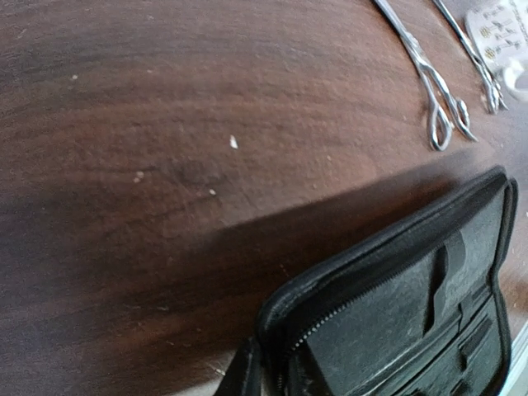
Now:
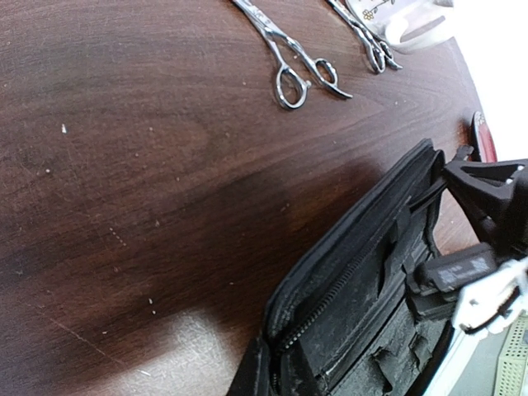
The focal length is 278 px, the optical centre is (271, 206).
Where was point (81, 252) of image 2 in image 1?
[245, 289]
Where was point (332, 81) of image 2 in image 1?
[465, 122]
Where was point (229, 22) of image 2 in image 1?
[389, 46]
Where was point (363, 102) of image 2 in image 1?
[482, 145]
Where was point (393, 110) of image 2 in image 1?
[500, 152]
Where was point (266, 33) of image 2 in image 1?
[420, 65]
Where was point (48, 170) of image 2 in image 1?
[212, 191]
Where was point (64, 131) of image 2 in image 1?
[234, 146]
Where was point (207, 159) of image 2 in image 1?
[375, 197]
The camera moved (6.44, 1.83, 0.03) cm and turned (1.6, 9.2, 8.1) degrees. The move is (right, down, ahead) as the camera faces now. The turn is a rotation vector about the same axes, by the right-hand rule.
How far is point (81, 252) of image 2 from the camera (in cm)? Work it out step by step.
Same point in image 1: (245, 289)
Lens distortion: too large to triangulate
Depth by eye ~ 10.6 cm
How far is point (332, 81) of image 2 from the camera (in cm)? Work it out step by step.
Same point in image 1: (465, 122)
Lens distortion: too large to triangulate
Depth by eye ~ 20.0 cm
